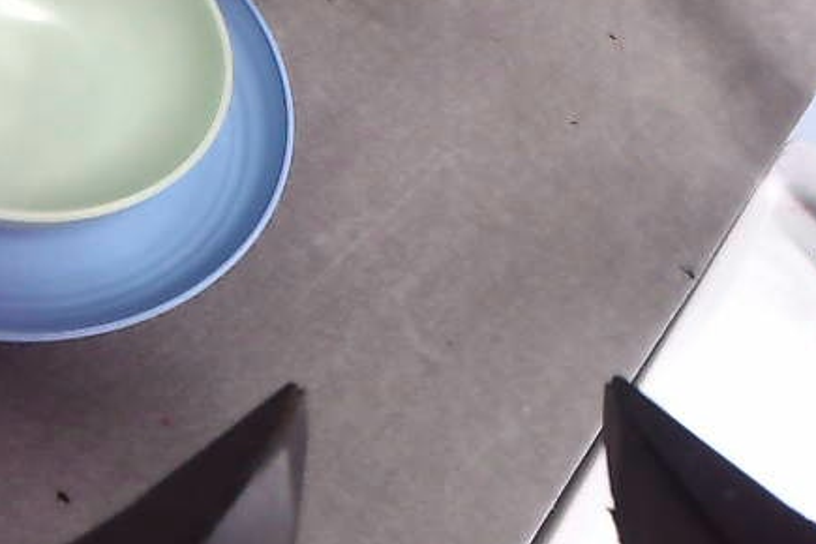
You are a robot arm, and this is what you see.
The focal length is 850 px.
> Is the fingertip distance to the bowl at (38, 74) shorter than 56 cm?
Yes.
